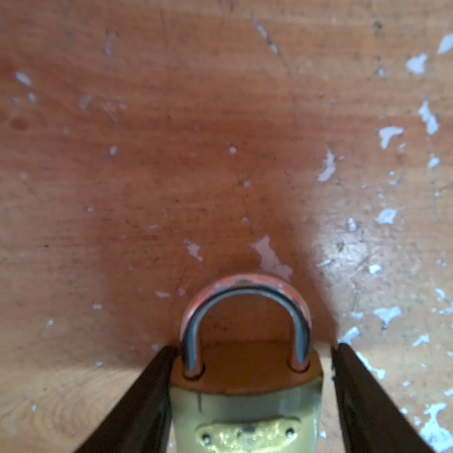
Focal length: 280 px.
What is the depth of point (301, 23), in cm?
6.5
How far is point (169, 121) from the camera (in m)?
0.070
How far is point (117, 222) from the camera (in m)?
0.078
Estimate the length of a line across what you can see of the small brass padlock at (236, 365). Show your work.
Real span ≈ 4.7 cm
Edges: (173, 365), (321, 365)
Apparent span = 321 - 173 = 148 px
